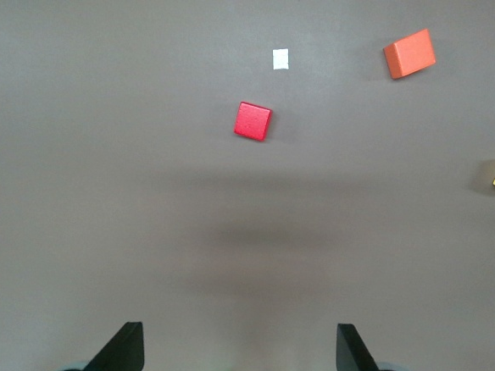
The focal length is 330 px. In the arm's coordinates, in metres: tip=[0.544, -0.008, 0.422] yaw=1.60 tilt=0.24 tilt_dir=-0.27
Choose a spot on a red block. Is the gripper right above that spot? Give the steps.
Red block: at (253, 118)
Going straight down, the gripper lands at: (272, 166)
Gap right in the picture ≈ -0.029 m
Gap up in the picture ≈ 0.083 m
Picture right, in the arm's axes = (cos(yaw), sin(yaw)) = (cos(1.60), sin(1.60)) = (-0.029, 1.000)
Picture up, in the arm's axes = (-sin(yaw), cos(yaw)) = (-1.000, -0.029)
Move = gap right × picture right + gap up × picture up = -0.029 × (-0.029, 1.000) + 0.083 × (-1.000, -0.029) = (-0.082, -0.031) m
Target = tip + move = (0.544, -0.008) + (-0.082, -0.031) = (0.462, -0.039) m
Distance to move = √((-0.082)² + (-0.031)²) = 0.088 m
Lined up (within 0.02 m)? 0.088 ≥ 0.02, so no
